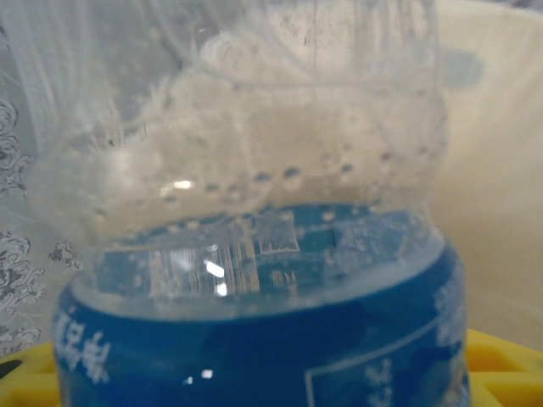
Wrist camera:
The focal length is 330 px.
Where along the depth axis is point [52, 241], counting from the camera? 9.5 in
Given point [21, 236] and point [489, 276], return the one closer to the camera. point [21, 236]
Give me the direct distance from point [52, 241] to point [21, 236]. 1.0 in
